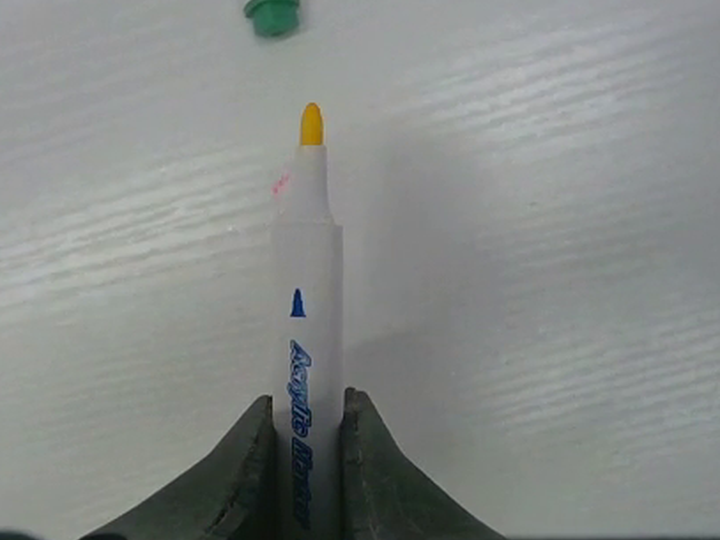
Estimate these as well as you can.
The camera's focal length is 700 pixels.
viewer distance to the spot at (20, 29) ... 16.9 cm
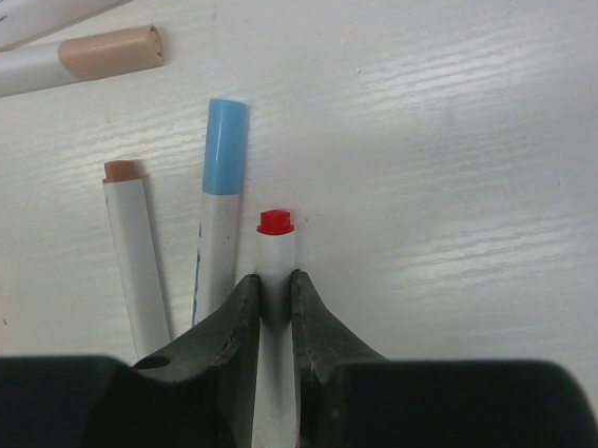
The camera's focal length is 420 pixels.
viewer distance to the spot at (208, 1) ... 12.9 cm
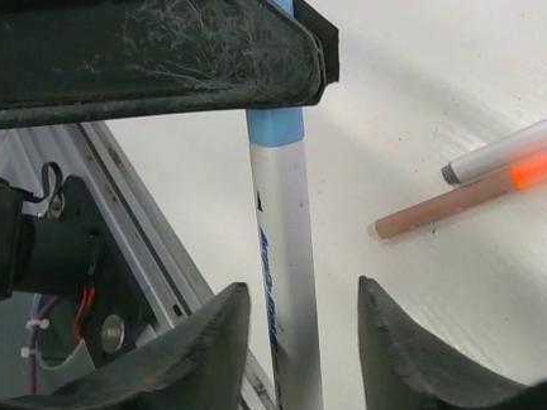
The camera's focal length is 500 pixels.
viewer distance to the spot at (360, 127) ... 30.4 cm
